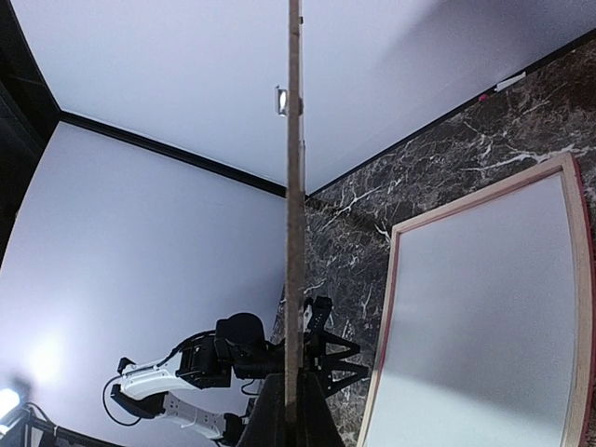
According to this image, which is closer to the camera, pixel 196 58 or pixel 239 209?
pixel 196 58

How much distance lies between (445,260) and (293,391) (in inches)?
16.35

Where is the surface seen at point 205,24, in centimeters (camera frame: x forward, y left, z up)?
(47.6, 14.9, 35.3)

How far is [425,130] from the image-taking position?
0.566m

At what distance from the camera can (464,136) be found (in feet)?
1.488

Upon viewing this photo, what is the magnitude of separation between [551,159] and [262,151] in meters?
0.742

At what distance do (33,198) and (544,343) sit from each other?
4.135 ft

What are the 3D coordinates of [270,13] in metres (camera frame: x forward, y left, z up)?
(0.430, 0.030, 0.334)

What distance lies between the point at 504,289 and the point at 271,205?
875 millimetres

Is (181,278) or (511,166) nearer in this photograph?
(511,166)

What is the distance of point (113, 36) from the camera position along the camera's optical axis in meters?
0.525

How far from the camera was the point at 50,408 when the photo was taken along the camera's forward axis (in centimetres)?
70.4

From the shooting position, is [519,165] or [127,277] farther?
[127,277]

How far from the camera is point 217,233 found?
3.379 feet

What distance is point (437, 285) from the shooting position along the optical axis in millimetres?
423

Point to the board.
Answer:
(295, 186)

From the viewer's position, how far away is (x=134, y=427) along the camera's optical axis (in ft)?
2.619

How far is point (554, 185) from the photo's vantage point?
0.278 meters
